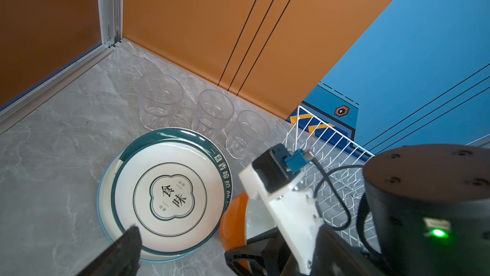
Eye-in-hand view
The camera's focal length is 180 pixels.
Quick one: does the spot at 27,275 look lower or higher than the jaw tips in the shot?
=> Lower.
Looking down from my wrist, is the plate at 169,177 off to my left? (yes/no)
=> Yes.
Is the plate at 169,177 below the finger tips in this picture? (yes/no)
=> No.
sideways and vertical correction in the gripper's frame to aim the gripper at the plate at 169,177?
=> Left: 10.4 cm; down: 12.0 cm.
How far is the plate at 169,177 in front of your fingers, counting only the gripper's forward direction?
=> Approx. 19.3 cm.
